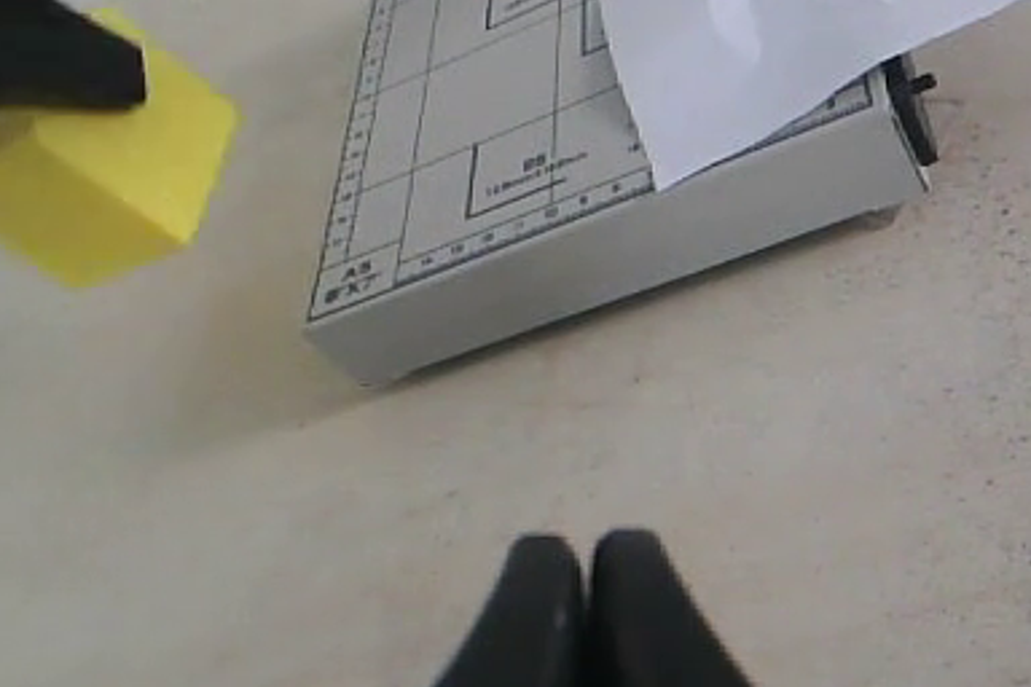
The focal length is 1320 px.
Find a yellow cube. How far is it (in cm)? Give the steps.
Position in the image: (92, 194)
Endpoints: (26, 107), (191, 236)
Apparent size = √((191 − 26)² + (236 − 107)²) = 209 px
True size ≈ 5.1 cm
Depth = focal length × true size ÷ apparent size = 1320 × 5.1 ÷ 209 = 32.2 cm
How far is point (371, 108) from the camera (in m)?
0.443
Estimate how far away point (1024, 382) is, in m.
0.300
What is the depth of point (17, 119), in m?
0.325
